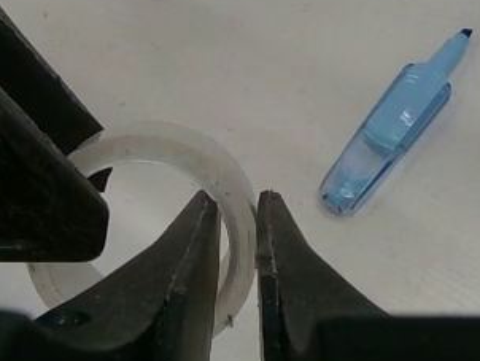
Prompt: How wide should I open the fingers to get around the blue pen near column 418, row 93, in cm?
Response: roughly 2.4 centimeters

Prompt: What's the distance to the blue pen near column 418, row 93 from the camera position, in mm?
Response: roughly 303 millimeters

